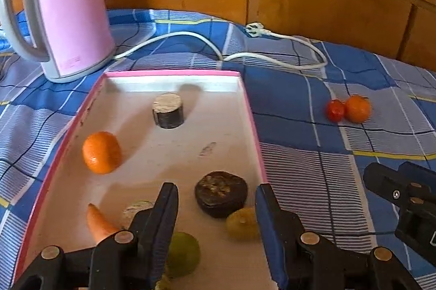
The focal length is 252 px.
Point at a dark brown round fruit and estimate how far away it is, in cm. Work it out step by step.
Pixel: (221, 193)
Edges: (199, 206), (243, 179)
Apparent size = sqrt((243 - 199)**2 + (206 - 179)**2) = 52 px
True size ~ 4.2 cm
Distance from the camera = focal length * true size / apparent size = 252 * 4.2 / 52 = 20.4 cm
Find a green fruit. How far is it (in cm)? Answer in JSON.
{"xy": [182, 254], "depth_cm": 14.5}
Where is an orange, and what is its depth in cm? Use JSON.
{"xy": [101, 152], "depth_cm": 20.0}
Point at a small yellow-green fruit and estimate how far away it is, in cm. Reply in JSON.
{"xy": [242, 223], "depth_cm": 16.8}
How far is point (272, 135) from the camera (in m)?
0.28
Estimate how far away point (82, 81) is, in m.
0.34
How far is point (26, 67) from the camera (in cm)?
39.7
